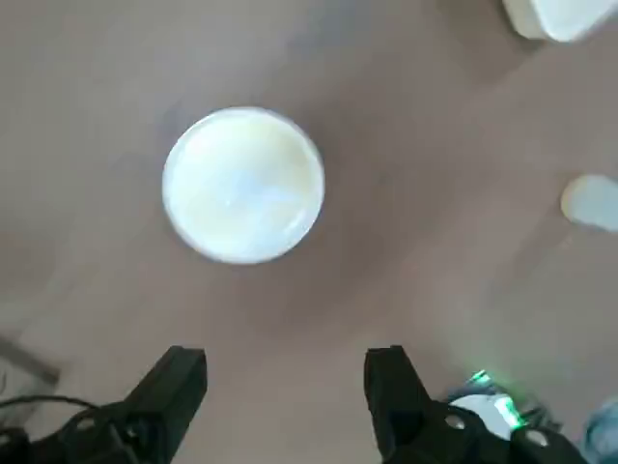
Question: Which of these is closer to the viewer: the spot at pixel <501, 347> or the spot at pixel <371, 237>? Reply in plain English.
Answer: The spot at pixel <371, 237> is in front.

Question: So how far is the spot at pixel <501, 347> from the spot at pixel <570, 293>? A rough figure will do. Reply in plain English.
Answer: I'd say 14 cm.

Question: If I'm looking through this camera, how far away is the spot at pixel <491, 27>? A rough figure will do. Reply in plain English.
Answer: 44 cm.

